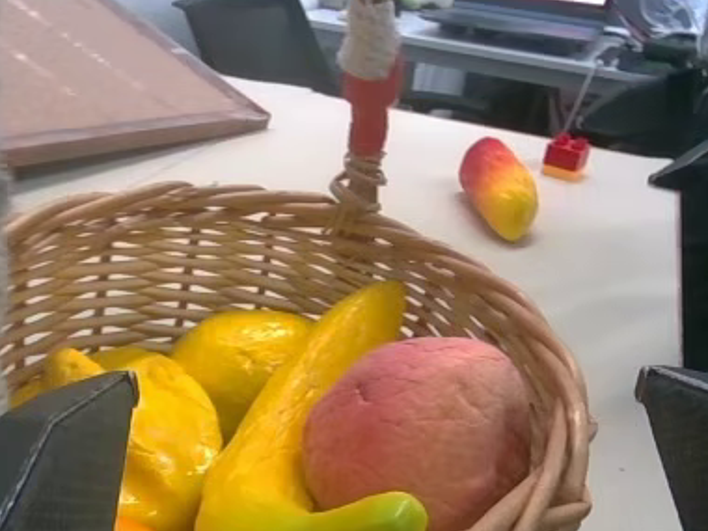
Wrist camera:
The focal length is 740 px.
the small red brick seen at 567,153 camera distance:
0.735m.
farther item, the spot at 34,336 vs the peach seen at 418,431:
The spot at 34,336.
larger camera distance the spot at 205,407 or the spot at 295,520:
The spot at 205,407.
camera-to-spot at 123,278 distance:
0.276m.
nearest pick (the spot at 274,269, the spot at 308,442):
The spot at 308,442.
the spot at 360,435 depth:
0.191m.
